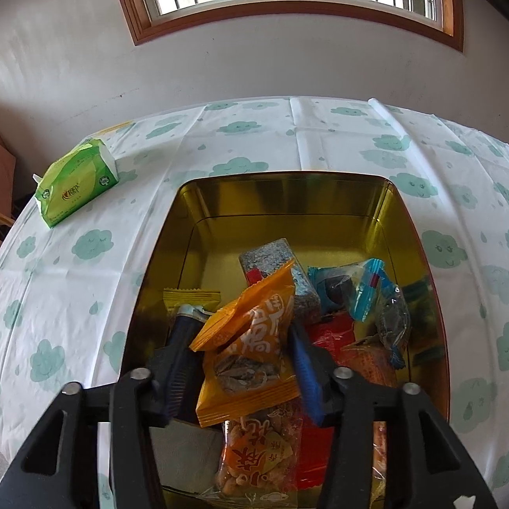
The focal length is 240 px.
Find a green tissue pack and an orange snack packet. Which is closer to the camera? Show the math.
Green tissue pack: pixel (78, 177), depth ≈ 26.5 cm
Orange snack packet: pixel (249, 375), depth ≈ 9.9 cm
Comparison: 9.9 < 26.5
Closer: orange snack packet
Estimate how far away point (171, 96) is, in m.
0.932
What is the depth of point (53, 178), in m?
0.260
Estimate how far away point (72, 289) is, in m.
0.214
